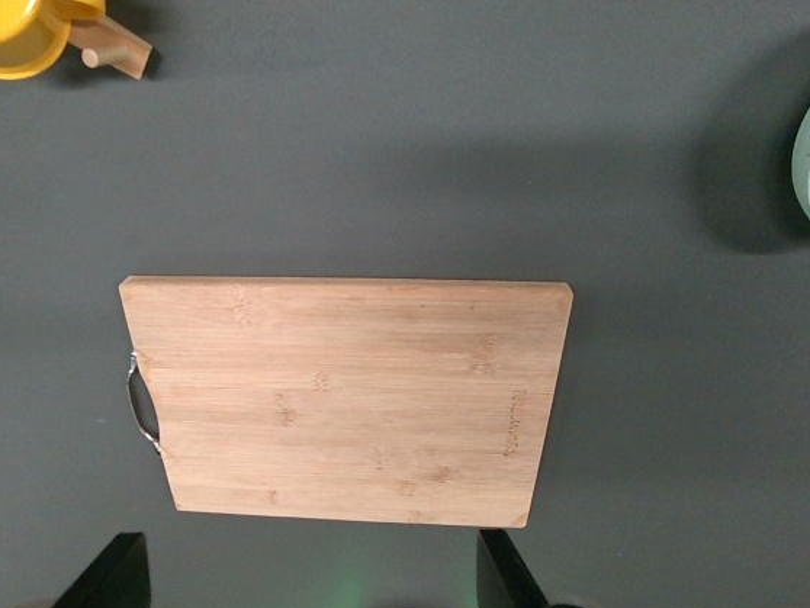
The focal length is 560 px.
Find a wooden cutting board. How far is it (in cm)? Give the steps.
Location: (314, 398)
Edges: (152, 396), (551, 405)
Size in the image = sqrt((551 - 152)**2 + (405 - 396)**2) = 399 px
Real size ~ 32.5 cm
Distance from the camera = focal length * real size / size in the image = 560 * 32.5 / 399 = 45.6 cm
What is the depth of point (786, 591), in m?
0.543
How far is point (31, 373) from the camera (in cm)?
48.5
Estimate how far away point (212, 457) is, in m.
0.500
